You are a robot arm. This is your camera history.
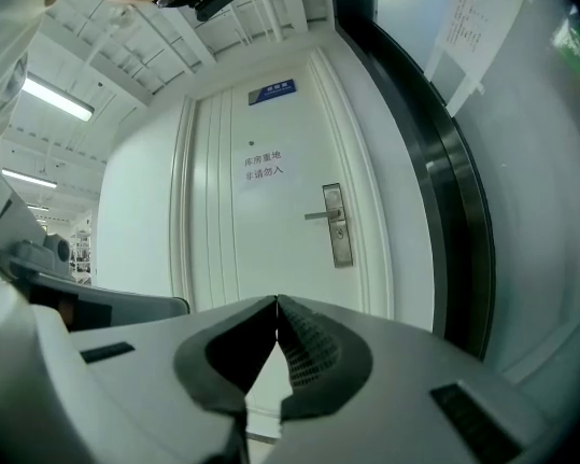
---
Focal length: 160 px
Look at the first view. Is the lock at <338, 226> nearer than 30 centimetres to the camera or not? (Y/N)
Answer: N.
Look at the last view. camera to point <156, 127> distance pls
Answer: 96.5 centimetres.
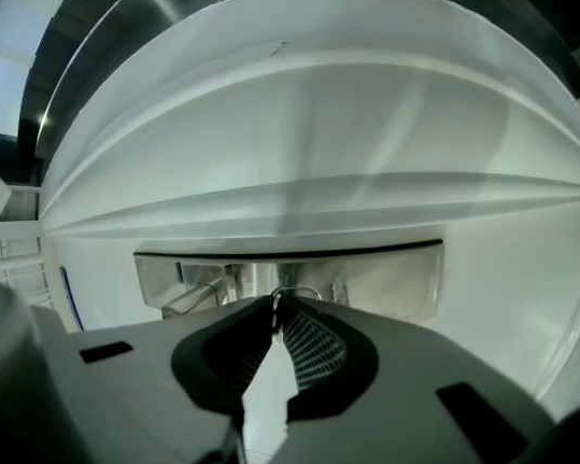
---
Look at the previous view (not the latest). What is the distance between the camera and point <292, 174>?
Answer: 68.8 centimetres.
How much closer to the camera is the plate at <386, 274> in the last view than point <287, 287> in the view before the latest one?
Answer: 53.4 centimetres.
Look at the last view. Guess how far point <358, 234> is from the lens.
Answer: 11.3 centimetres.
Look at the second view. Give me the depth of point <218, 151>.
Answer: 8.2 centimetres.
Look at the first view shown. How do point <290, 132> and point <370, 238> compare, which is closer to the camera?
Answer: Point <370, 238>.
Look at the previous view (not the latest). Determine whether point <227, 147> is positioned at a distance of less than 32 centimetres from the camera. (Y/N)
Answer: N.
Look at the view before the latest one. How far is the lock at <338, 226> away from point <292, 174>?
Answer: 29.6 centimetres.
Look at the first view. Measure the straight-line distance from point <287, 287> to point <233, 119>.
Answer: 96.6 centimetres.
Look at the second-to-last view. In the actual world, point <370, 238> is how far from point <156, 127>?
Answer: 173.8 centimetres.
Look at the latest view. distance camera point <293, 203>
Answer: 9.4 centimetres.
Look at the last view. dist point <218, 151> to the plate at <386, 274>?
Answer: 14.4 centimetres.
